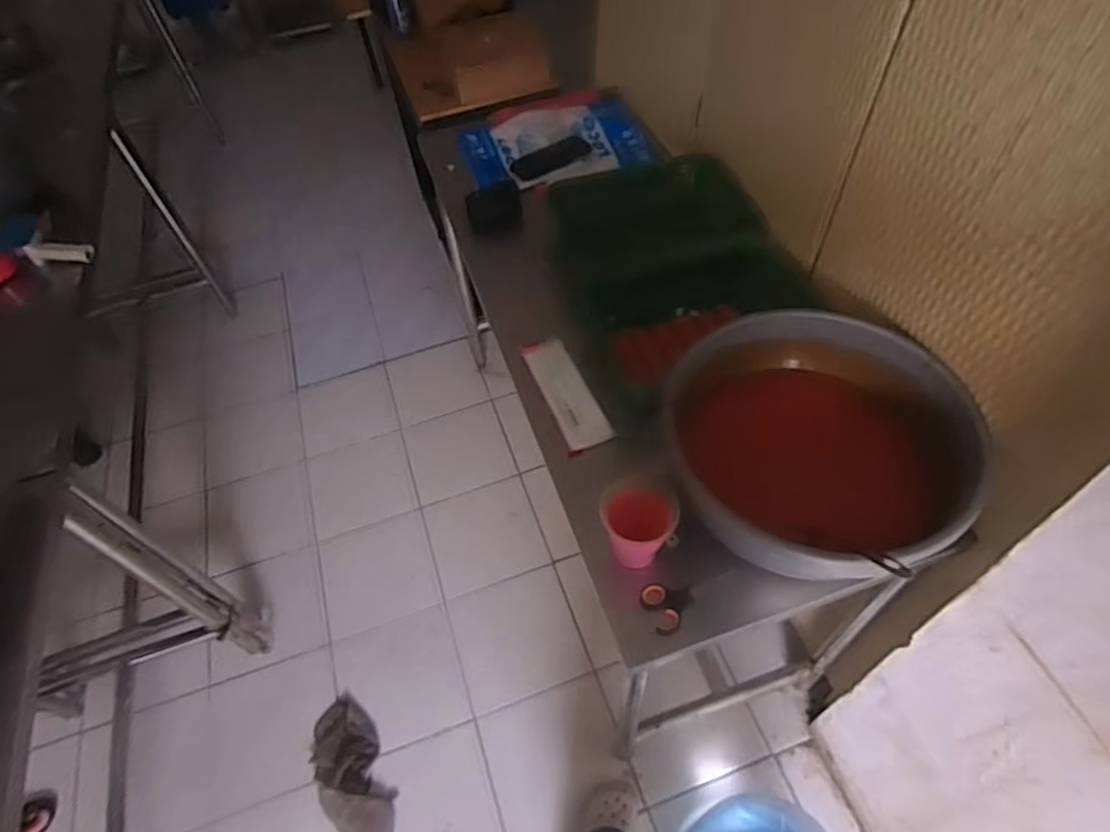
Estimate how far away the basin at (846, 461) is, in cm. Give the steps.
Edge pixels: (666, 444), (988, 444)
Real size ≈ 40.7 cm
Apparent size = 988 − 666 = 322 px
Focal length ≈ 650 px
Depth = focal length × real size ÷ apparent size = 650 × 40.7 ÷ 322 = 82.2 cm
